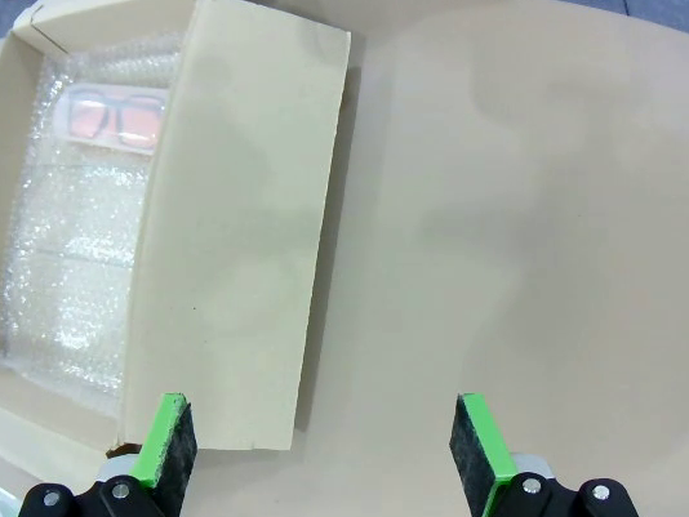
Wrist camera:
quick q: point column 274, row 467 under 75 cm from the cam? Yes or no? Yes
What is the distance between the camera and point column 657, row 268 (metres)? Approximately 0.315 m.
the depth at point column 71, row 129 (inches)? The camera is 16.0 in from point column 71, row 129.
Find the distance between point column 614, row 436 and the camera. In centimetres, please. The camera is 30.5 cm from point column 614, row 436.
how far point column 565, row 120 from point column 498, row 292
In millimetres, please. 154 mm or so.
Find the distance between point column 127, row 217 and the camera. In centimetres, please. The camera is 40.1 cm from point column 127, row 217.
